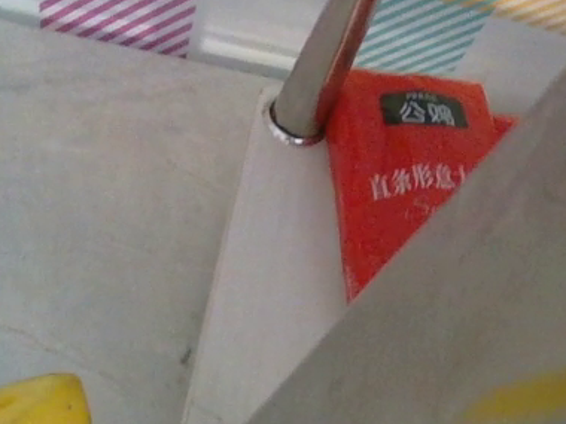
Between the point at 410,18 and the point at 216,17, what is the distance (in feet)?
0.389

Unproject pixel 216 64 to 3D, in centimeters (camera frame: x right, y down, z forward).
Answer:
(-4.2, -9.5, 37.8)

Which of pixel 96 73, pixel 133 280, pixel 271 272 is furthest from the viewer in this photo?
pixel 96 73

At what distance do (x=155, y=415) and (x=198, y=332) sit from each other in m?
0.040

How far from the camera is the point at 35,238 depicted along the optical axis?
0.279m

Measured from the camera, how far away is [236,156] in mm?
333

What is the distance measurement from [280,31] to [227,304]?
0.206 metres

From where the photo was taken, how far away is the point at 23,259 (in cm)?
27.3

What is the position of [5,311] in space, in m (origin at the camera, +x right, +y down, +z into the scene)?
(-0.117, 0.042, 0.259)

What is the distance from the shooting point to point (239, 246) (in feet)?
0.748

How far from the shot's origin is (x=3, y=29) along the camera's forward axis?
1.108 feet

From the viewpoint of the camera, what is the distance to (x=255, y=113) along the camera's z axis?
0.269 meters

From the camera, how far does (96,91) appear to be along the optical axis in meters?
0.332

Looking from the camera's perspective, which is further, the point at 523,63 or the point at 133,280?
the point at 523,63

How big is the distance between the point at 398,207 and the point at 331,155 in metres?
0.046

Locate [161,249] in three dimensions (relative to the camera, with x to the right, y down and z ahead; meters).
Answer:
(-0.059, 0.018, 0.293)

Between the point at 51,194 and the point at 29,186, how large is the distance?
0.011m

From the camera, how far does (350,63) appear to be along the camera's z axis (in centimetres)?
23.5

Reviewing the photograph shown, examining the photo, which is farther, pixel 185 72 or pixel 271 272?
pixel 185 72

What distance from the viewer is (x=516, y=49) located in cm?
37.0

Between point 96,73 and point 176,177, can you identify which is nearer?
point 176,177

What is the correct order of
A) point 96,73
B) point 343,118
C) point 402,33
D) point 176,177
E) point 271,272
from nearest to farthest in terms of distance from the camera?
point 271,272 < point 343,118 < point 176,177 < point 96,73 < point 402,33

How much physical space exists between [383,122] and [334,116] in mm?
23
